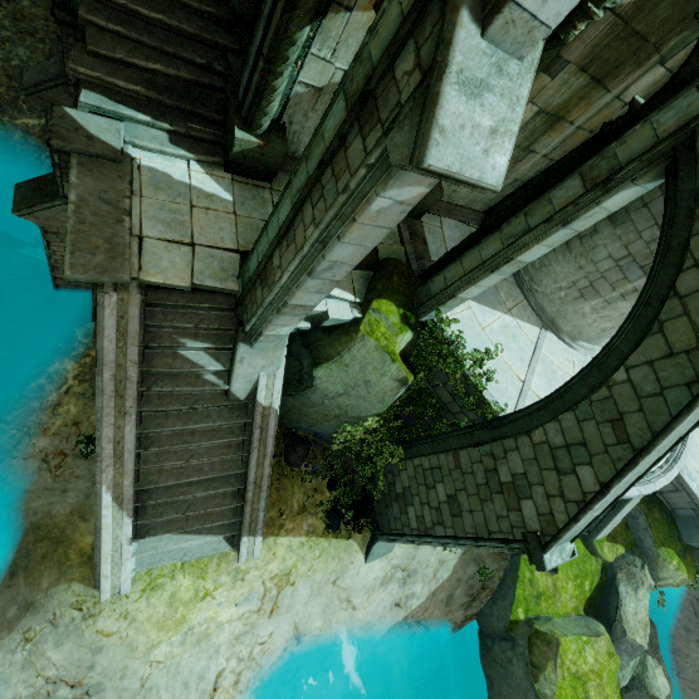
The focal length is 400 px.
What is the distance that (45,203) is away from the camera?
7.68 meters

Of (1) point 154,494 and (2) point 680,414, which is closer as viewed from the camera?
(2) point 680,414

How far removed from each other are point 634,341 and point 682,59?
6.84 m

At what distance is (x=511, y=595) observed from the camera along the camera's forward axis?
38.6 ft

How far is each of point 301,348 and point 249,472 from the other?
9.41ft

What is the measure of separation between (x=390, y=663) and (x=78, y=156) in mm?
14474

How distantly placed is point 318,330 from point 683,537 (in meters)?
14.5

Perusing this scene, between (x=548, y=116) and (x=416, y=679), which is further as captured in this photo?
(x=416, y=679)

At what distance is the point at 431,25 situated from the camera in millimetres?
2980

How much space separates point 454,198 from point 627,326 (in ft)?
22.4

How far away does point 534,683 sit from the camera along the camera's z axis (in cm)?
1044

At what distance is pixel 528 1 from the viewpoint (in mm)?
2628

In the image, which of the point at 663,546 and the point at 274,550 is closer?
the point at 274,550

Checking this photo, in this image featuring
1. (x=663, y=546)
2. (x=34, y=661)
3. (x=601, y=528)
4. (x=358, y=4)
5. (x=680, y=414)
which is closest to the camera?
(x=680, y=414)

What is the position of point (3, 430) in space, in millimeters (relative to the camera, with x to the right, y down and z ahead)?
(-7678, 1797, 9279)

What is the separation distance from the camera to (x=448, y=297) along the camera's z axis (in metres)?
8.43

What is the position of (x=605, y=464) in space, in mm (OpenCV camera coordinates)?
(3640, 1631, 5594)

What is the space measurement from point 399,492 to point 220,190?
7737 millimetres

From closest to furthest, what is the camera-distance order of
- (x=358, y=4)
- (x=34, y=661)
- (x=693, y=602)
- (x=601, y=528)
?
(x=358, y=4) → (x=34, y=661) → (x=601, y=528) → (x=693, y=602)

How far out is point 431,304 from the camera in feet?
29.0

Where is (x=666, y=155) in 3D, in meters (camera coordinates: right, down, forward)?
(4.10, -2.51, 5.00)

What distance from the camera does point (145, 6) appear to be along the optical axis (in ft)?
23.8

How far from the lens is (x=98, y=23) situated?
273 inches
